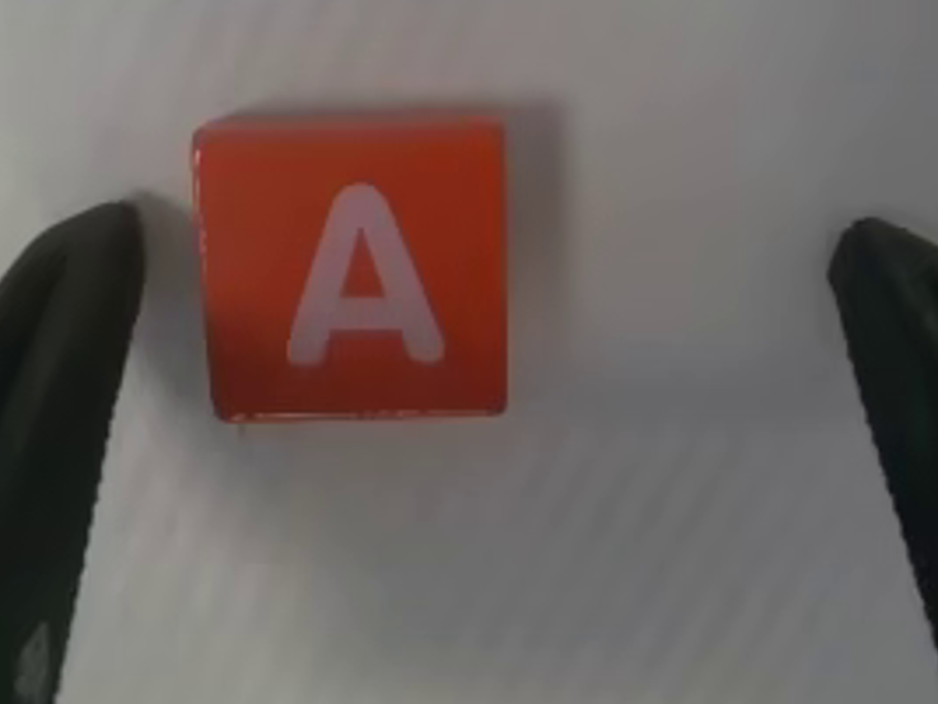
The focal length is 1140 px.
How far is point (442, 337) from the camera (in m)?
0.112
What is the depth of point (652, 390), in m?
0.129
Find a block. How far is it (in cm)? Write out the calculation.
Pixel: (348, 267)
Edge pixels: (203, 269), (504, 263)
Apparent span = sqrt((504 - 203)**2 + (269 - 263)**2) = 301 px
Actual span ~ 2.9 cm
Depth = focal length * actual span / apparent span = 1140 * 2.9 / 301 = 11.0 cm
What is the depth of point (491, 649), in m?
0.138
